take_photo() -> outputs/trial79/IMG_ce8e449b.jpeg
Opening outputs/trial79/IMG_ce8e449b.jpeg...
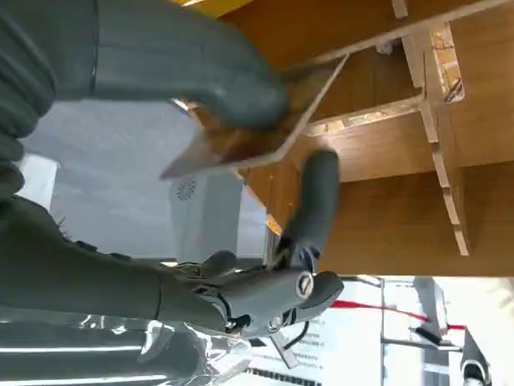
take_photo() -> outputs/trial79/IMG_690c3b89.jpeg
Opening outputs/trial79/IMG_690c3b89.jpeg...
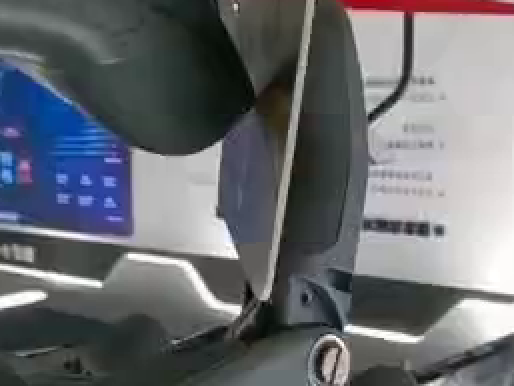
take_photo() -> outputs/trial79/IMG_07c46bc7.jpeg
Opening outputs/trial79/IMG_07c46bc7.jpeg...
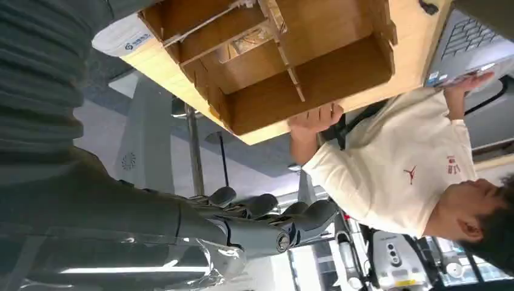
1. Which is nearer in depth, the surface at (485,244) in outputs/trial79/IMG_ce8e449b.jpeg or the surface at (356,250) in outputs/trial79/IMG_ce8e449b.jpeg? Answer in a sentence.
The surface at (485,244) in outputs/trial79/IMG_ce8e449b.jpeg is closer to the camera.
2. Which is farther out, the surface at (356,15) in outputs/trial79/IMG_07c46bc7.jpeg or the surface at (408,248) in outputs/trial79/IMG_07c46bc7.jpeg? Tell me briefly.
the surface at (408,248) in outputs/trial79/IMG_07c46bc7.jpeg
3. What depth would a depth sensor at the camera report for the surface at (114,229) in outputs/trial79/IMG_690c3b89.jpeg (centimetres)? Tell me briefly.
Somewhere near 710.0 centimeters.
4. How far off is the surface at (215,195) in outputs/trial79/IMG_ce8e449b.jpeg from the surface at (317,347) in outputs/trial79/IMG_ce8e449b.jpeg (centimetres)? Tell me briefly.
About 437.3 centimeters.
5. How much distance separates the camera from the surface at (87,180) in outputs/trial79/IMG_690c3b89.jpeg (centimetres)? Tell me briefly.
719.9 centimeters from the camera.
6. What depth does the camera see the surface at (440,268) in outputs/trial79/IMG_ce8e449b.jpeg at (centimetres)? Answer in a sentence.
The surface at (440,268) in outputs/trial79/IMG_ce8e449b.jpeg sits about 19.0 centimeters away.
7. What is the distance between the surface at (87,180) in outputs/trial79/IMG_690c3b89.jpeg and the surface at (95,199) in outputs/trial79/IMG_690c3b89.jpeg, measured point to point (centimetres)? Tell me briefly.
Around 17.0 centimeters.
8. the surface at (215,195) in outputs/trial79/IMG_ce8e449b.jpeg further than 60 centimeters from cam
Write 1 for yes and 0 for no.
1
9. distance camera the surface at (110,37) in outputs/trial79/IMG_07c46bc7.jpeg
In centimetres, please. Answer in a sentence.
The surface at (110,37) in outputs/trial79/IMG_07c46bc7.jpeg sits about 28.7 centimeters away.
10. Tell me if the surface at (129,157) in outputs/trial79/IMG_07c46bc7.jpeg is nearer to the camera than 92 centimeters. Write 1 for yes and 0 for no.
0
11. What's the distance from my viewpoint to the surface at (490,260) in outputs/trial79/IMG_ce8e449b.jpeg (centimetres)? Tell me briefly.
Close to 17.8 centimeters.
